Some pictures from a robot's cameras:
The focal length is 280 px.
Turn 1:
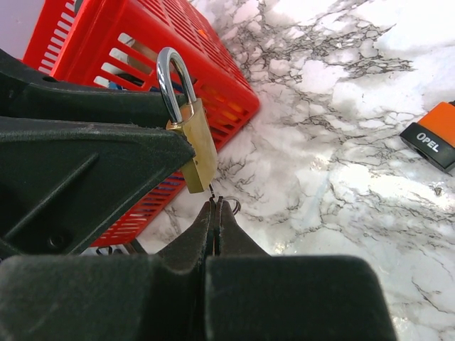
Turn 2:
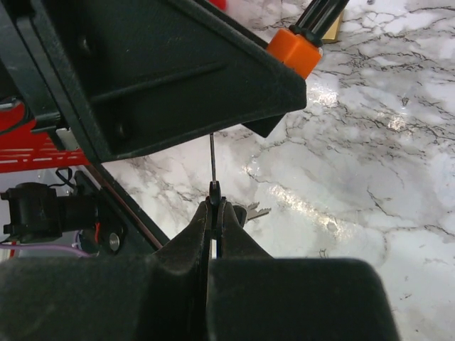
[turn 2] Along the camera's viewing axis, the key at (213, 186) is 14.6 centimetres out.
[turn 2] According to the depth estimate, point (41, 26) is 7.6 centimetres from the camera.
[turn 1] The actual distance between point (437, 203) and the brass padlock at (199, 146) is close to 21.8 centimetres.
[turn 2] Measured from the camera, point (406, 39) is 22.3 centimetres away.
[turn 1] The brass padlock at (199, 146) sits 12.0 centimetres from the camera.
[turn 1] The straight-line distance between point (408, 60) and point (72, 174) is 30.4 centimetres.
